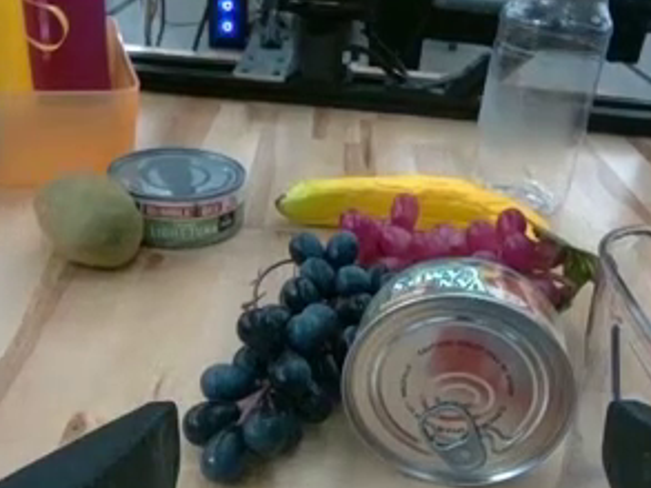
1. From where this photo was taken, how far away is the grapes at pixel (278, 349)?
297 mm
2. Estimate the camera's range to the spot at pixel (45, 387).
311 mm
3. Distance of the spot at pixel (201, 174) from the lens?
445 mm
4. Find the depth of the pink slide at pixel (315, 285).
not in this picture
